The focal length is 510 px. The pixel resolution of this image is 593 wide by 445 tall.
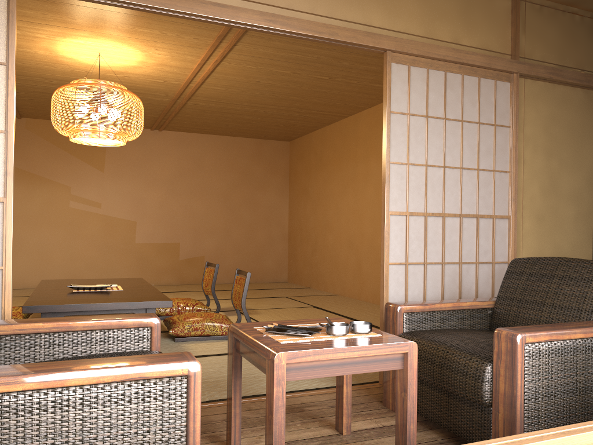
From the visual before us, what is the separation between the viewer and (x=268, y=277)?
8.99m

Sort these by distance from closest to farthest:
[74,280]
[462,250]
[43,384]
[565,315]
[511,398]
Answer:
1. [43,384]
2. [511,398]
3. [565,315]
4. [462,250]
5. [74,280]

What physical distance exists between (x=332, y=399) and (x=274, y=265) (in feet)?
20.9

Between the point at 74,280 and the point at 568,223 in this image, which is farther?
the point at 74,280

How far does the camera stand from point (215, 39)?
14.1 ft

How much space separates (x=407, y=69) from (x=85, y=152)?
5.73 m

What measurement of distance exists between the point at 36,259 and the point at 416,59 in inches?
259

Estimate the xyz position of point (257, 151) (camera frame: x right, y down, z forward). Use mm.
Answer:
(-668, -1409, 8912)

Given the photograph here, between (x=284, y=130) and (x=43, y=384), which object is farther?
(x=284, y=130)

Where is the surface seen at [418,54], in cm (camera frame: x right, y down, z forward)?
(72, -105, 303)

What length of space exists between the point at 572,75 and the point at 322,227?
4677 millimetres

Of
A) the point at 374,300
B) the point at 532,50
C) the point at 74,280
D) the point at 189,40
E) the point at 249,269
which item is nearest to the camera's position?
the point at 532,50

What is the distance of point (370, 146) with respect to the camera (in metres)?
6.58

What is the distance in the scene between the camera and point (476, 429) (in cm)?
201

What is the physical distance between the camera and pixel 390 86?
2.98 m

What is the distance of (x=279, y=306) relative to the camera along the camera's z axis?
6.07m

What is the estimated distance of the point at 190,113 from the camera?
7061 millimetres

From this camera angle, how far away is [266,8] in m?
2.74

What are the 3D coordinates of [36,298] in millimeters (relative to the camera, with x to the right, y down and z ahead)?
(-1957, 491, 3860)

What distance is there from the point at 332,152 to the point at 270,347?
20.1 feet

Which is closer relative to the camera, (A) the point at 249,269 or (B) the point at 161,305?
(B) the point at 161,305

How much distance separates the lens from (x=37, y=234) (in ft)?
24.9

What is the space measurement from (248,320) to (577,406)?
107 inches
